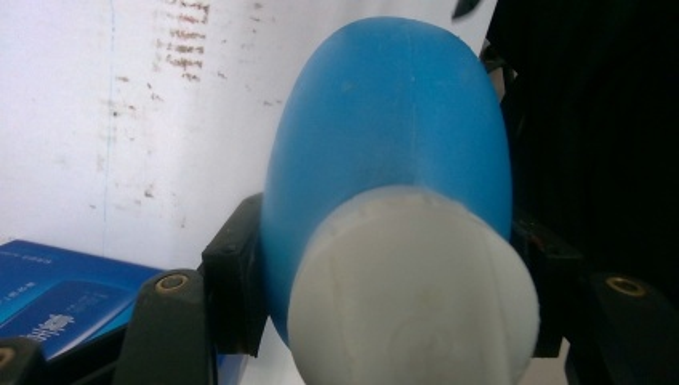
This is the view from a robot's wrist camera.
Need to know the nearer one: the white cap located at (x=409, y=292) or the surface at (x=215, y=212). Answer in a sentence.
Looking at the white cap located at (x=409, y=292) and the surface at (x=215, y=212), what sits nearer the lens is the white cap located at (x=409, y=292).

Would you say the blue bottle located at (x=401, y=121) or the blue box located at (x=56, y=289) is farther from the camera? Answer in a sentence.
Checking the blue bottle located at (x=401, y=121) against the blue box located at (x=56, y=289), the farther from the camera turns out to be the blue box.

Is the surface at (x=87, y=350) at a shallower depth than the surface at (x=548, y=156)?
Yep

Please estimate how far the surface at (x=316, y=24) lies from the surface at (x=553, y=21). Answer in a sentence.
A straight line from the surface at (x=316, y=24) to the surface at (x=553, y=21) would be 23.5 cm long.

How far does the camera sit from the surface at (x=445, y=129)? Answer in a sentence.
Along the camera's viewing axis, the surface at (x=445, y=129) is 6.7 cm out.

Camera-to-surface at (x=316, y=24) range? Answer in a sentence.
Looking through the camera, the surface at (x=316, y=24) is about 28.1 cm away.

